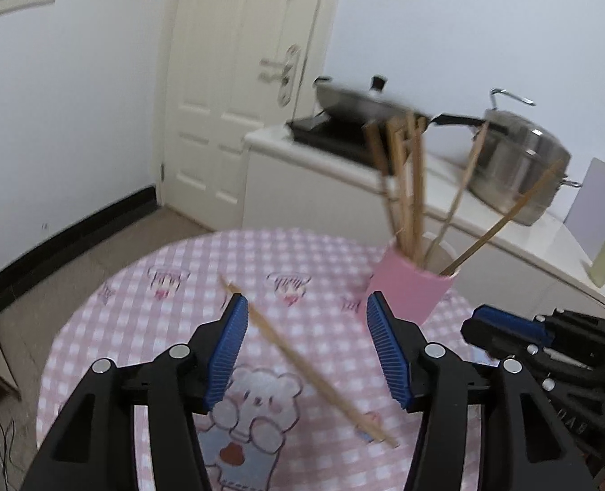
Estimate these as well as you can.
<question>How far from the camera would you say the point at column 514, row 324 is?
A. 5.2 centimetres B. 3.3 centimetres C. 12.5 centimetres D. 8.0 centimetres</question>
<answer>C</answer>
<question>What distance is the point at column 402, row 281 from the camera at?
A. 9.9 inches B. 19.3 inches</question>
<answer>A</answer>
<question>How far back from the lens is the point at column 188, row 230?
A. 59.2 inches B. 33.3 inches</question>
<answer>A</answer>
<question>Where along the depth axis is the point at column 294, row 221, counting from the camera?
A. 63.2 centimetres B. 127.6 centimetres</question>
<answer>A</answer>
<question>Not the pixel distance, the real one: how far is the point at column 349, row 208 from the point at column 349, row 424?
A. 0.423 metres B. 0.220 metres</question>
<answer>A</answer>
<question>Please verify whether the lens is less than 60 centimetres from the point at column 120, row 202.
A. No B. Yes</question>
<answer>A</answer>
